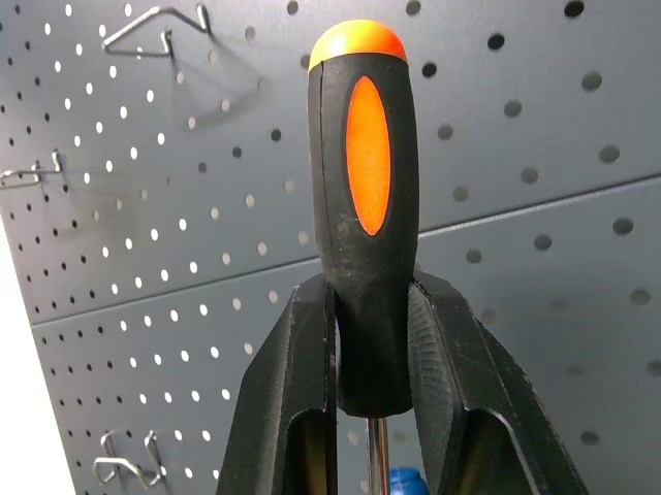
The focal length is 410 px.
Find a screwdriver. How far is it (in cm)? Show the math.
Pixel: (362, 112)
Opposite edges: (320, 259), (414, 254)
Size in the image = sqrt((414 - 320)^2 + (259 - 254)^2) = 94 px
Actual size: about 2.0 cm
Depth = focal length * actual size / size in the image = 410 * 2.0 / 94 = 8.7 cm
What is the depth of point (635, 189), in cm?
14.3
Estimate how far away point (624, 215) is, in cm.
14.5
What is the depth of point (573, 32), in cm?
14.4
